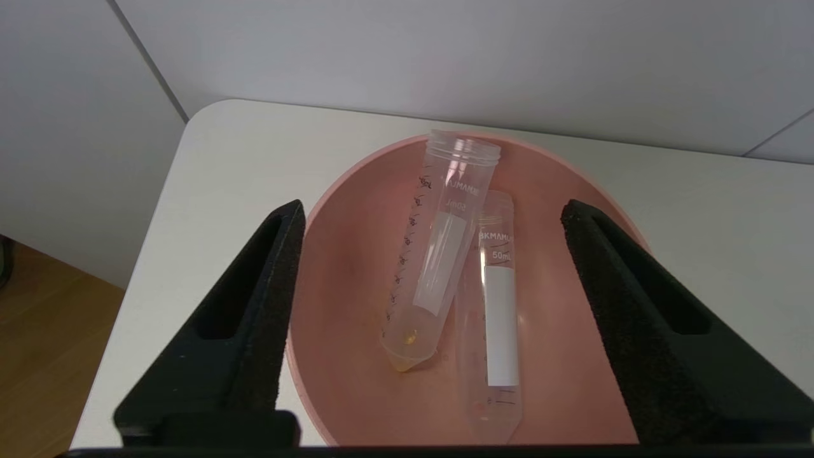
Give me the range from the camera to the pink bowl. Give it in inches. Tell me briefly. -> Looks like 7.0 inches.
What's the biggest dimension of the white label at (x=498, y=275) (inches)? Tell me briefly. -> close to 2.0 inches
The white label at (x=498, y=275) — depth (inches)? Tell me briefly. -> Somewhere near 7.4 inches.
